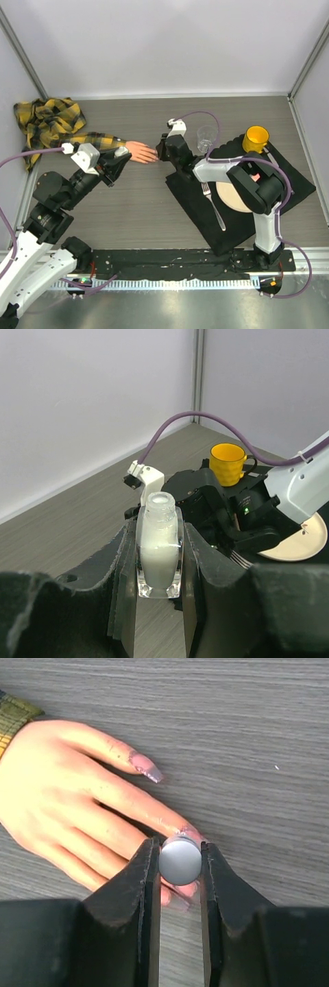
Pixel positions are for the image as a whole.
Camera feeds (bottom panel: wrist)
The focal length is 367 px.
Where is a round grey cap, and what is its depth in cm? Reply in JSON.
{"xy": [180, 862], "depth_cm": 12.8}
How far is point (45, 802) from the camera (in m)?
0.210
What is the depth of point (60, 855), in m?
0.216
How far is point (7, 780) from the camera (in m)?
0.220
